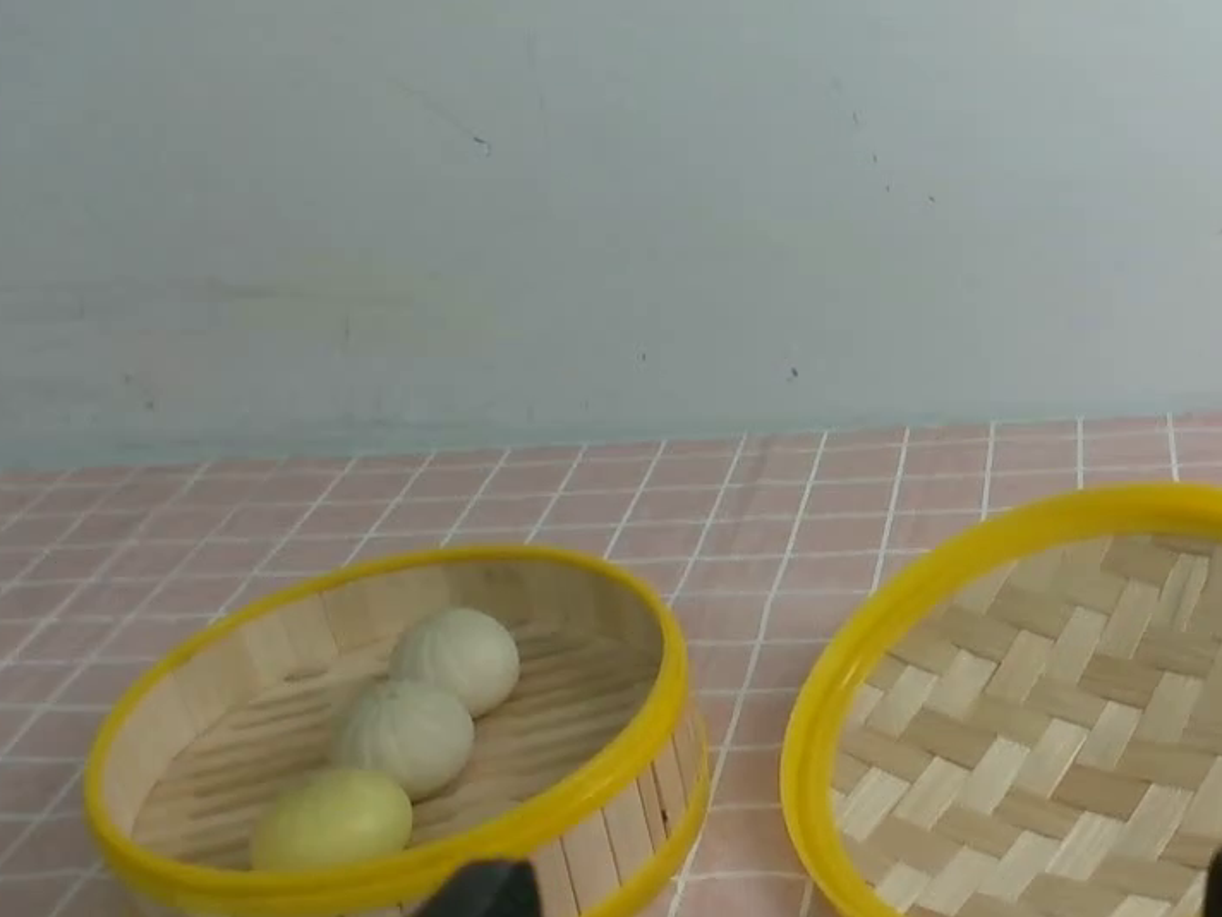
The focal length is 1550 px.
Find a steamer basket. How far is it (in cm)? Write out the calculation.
Location: (575, 795)
Endpoints: (84, 800), (706, 739)
Size in the image = sqrt((706 - 84)**2 + (800 - 739)**2) = 625 px
Real size ~ 22.3 cm
Distance from the camera = focal length * real size / size in the image = 1550 * 22.3 / 625 = 55.3 cm
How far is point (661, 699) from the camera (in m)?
0.557
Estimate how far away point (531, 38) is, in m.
0.805
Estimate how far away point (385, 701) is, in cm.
58.1
